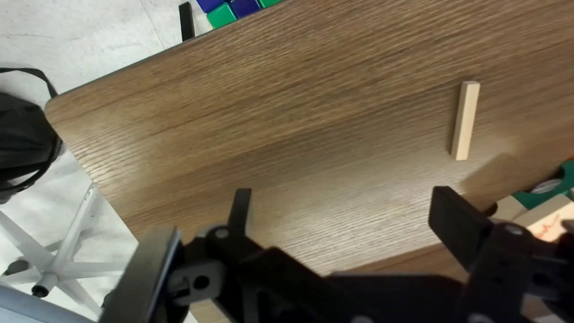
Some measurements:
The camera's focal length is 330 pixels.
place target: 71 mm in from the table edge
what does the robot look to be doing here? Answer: It looks like it's getting ready to pick up a small wooden piece from the table.
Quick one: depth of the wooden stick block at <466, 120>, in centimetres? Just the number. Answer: 28.3
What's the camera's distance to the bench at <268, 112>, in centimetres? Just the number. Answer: 28.6
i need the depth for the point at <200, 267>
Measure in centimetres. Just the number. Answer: 10.4
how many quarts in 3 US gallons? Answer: 12 quarts
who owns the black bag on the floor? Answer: Can't tell from the photo
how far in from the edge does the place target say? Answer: 71 mm
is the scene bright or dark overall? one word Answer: Bright
